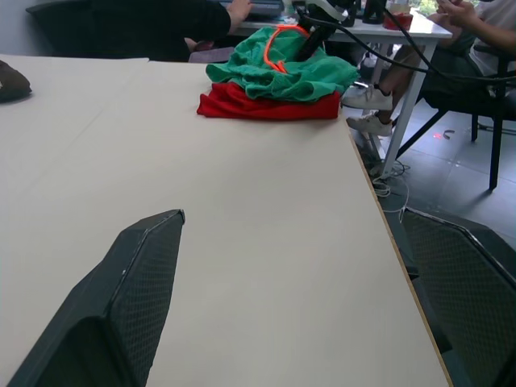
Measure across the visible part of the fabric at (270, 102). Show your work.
Physical size ≈ 21.9 cm
Endpoints: (201, 99), (339, 105)
Size in pixels = √((339 − 201)² + (105 − 99)²) = 138 px
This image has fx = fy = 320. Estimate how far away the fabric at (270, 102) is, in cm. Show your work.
Distance from the camera = focal length × physical size / size in pixels = 320 × 21.9 / 138 = 50.8 cm
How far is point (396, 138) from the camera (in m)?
1.32
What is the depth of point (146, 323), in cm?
6.8
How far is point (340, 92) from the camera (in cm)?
48.4
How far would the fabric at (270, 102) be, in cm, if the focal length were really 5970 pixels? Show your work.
Distance from the camera = focal length × physical size / size in pixels = 5970 × 21.9 / 138 = 947.4 cm
